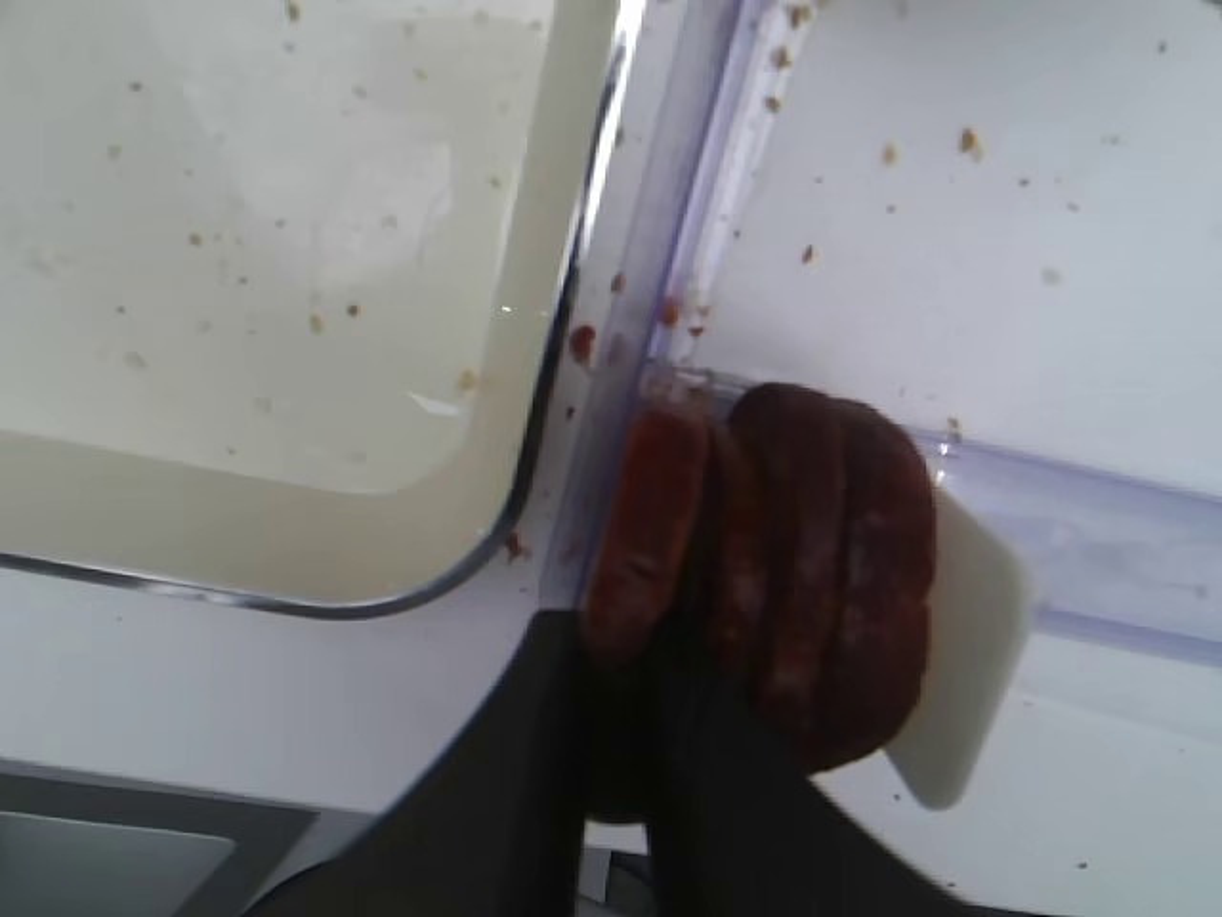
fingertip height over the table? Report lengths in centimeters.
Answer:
5.5
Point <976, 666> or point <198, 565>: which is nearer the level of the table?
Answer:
point <198, 565>
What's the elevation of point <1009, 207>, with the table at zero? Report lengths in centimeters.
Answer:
0.0
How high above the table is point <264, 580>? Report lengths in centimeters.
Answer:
2.1
